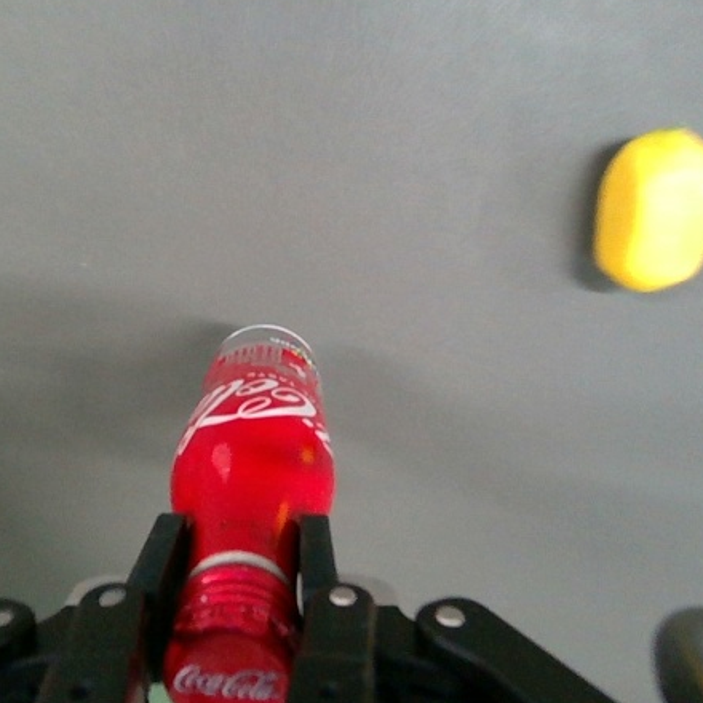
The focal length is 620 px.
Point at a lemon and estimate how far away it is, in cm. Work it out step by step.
Location: (665, 181)
Endpoints: (651, 289), (669, 130)
Size in the image = √((669 − 651)² + (289 − 130)²) = 160 px
Physical size ≈ 7.9 cm
Depth = focal length × physical size ÷ size in the image = 620 × 7.9 ÷ 160 = 30.6 cm
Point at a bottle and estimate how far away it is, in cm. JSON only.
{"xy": [253, 468], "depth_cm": 16.0}
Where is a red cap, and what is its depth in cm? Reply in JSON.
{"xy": [230, 647], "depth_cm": 11.3}
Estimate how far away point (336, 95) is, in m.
0.33
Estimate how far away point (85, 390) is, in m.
0.38
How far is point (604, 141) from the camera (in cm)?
33.0
